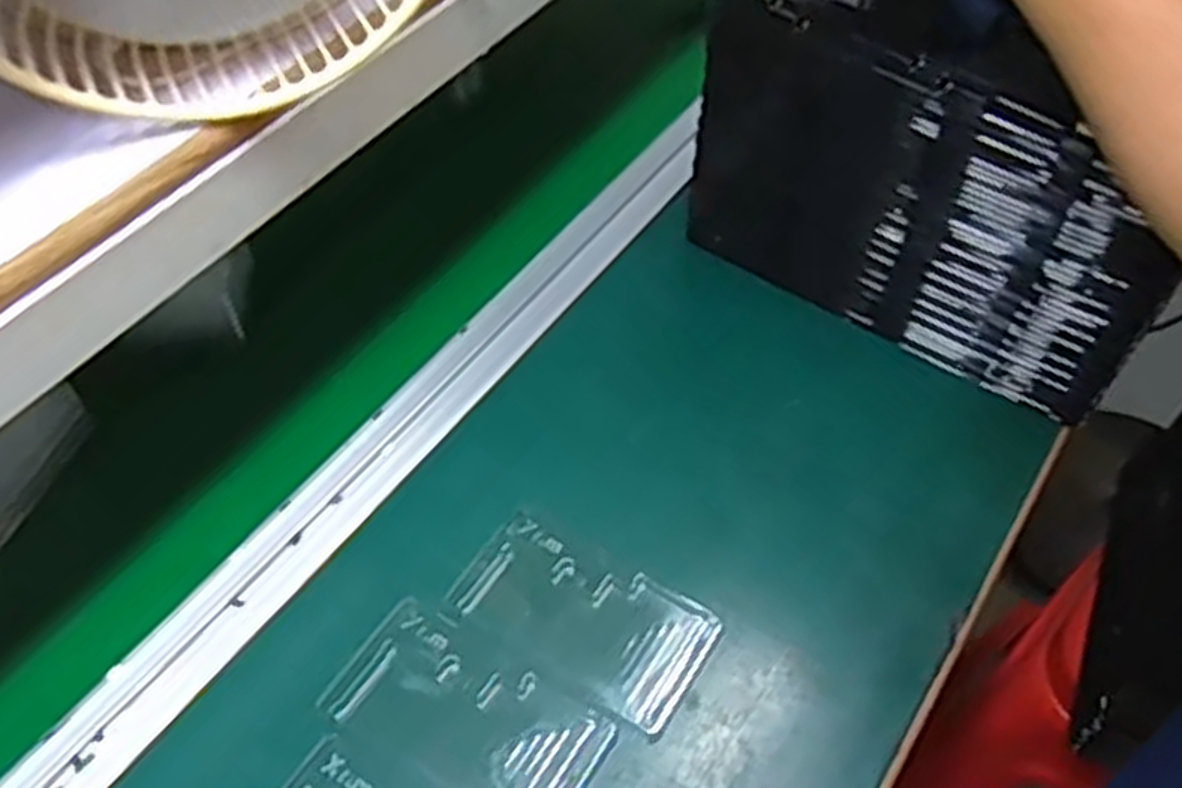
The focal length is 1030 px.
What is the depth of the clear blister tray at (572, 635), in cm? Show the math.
Opposite edges: (481, 550), (693, 684)
Real span ≈ 12.7 cm
Apparent span = √((693 - 481)² + (684 - 550)²) = 251 px
Depth = focal length × real span / apparent span = 1030 × 12.7 / 251 = 52.1 cm
